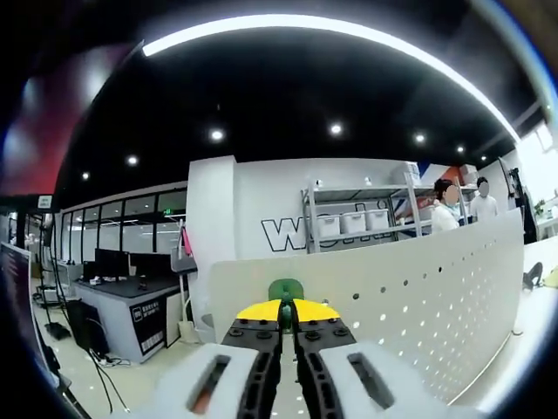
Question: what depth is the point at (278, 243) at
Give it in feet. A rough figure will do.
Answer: 8

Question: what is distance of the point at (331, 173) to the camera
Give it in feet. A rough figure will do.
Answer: 9

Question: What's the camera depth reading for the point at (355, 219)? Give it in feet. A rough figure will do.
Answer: 7

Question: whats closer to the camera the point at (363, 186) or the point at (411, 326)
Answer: point at (411, 326)

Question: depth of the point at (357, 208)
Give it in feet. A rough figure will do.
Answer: 9

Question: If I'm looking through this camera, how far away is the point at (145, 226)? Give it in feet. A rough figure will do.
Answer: 10

